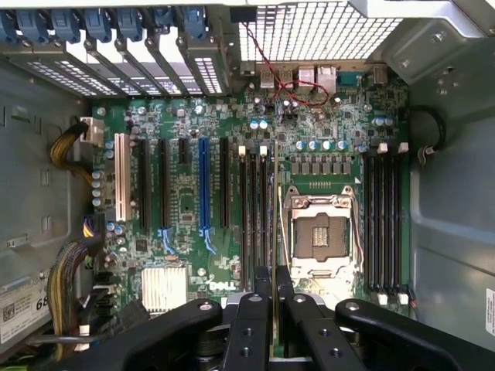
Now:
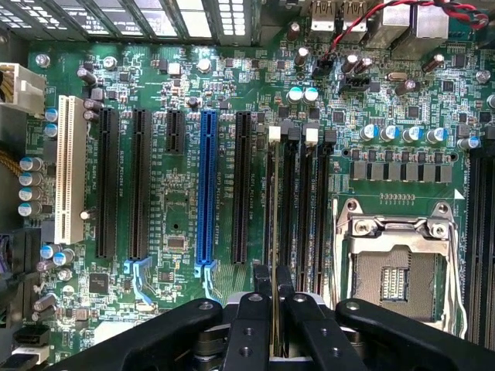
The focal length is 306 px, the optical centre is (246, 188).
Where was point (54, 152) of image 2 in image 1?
[112, 167]
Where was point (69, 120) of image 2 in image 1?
[121, 148]
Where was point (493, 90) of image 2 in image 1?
[375, 116]
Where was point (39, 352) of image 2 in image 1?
[108, 286]
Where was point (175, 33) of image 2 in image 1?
[179, 91]
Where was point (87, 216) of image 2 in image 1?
[134, 203]
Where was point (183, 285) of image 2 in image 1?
[193, 244]
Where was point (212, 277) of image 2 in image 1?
[210, 236]
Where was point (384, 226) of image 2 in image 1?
[311, 201]
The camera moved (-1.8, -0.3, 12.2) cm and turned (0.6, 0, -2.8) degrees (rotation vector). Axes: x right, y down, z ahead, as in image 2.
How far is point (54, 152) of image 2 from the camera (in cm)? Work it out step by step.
Match in image 1: (112, 167)
Lens distortion: small
With the camera's turn undone = (112, 167) rotated by (-0.6, 0, 2.8) degrees = (113, 164)
Disparity in x = 113 − 54 = 59 px
Pixels from centre = 113 − 246 = -133 px
Depth = (focal length × move right − pixels from centre × move ahead) / disparity = (306 × (-1.8) − (-133) × 12.2) / 59 = (-550.8 − (-1622.6)) / 59 = 1071.8 / 59 = 18.2 cm
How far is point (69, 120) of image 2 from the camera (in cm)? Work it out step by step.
Match in image 1: (121, 148)
Lens distortion: small
With the camera's turn undone = (121, 148) rotated by (-0.6, 0, 2.8) degrees = (123, 145)
Disparity in x = 123 − 69 = 54 px
Pixels from centre = 123 − 246 = -123 px
Depth = (focal length × move right − pixels from centre × move ahead) / disparity = (306 × (-1.8) − (-123) × 12.2) / 54 = (-550.8 − (-1500.6)) / 54 = 949.8 / 54 = 17.6 cm
